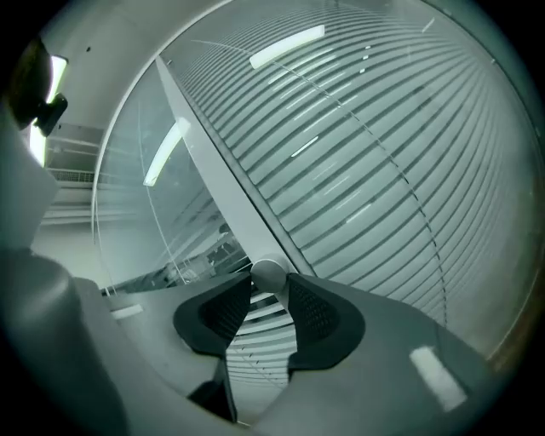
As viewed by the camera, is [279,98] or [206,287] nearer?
[206,287]

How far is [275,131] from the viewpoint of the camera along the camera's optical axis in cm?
12.8

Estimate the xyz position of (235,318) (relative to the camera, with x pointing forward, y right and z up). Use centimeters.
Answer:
(7.2, -2.5, -7.0)

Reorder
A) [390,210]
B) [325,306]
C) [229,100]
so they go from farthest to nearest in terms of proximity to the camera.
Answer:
[229,100] > [390,210] > [325,306]

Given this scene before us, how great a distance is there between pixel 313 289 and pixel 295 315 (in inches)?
1.58

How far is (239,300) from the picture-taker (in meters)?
0.080

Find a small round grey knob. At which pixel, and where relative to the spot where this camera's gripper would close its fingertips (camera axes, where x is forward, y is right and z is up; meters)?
(269, 274), offset (0.000, 0.004, 0.000)

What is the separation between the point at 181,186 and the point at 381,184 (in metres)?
0.257

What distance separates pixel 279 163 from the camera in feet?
0.423

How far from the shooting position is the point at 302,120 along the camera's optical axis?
0.396 ft

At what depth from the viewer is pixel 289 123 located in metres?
0.124

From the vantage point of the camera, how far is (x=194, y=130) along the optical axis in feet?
0.441

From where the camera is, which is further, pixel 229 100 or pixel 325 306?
pixel 229 100

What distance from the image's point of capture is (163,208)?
186 mm

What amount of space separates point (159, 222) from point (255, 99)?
256 mm

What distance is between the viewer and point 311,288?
0.223 feet

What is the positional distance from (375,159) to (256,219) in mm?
134

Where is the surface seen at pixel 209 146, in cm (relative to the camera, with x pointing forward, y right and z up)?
(12.8, -7.3, 7.9)
